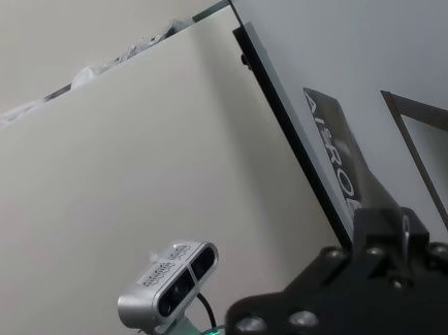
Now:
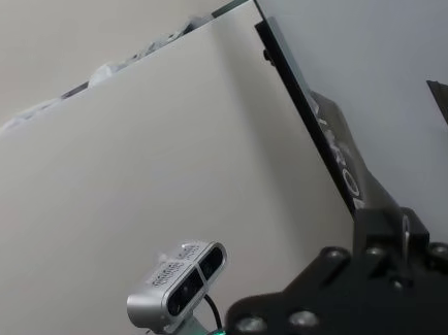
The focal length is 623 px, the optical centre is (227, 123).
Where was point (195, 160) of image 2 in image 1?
[176, 161]
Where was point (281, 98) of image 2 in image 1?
[260, 101]
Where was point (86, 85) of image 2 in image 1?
[68, 87]
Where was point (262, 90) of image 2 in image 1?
[242, 93]
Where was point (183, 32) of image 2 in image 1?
[164, 35]
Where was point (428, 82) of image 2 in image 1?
[382, 92]
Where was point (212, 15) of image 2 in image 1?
[192, 20]
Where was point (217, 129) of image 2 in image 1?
[198, 131]
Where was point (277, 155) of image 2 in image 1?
[256, 157]
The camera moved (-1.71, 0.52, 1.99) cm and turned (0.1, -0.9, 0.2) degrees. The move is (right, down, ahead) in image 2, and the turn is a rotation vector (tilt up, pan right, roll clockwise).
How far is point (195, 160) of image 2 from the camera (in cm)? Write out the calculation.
Match in image 1: (176, 161)
Lens distortion: small
With the camera's turn undone = (176, 161) rotated by (-0.1, 0.9, -0.2) degrees = (186, 162)
Parallax in x = 186 − 195 = -9 px, too small to triangulate
Estimated depth ≈ 104.5 cm
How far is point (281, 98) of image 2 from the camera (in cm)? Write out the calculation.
Match in image 1: (260, 101)
Lens distortion: small
With the camera's turn undone = (260, 101) rotated by (-0.1, 0.9, -0.2) degrees = (270, 102)
Parallax in x = 270 − 281 = -11 px
Pixels from centre = 270 − 227 = 43 px
Depth = (focal length × move right − pixels from centre × move ahead) ÷ parallax = (623 × (-1.71) − 43 × 1.99) ÷ (-11) = (-1065.33 − 85.57) ÷ (-11) = -1150.9 ÷ (-11) = 104.6 cm
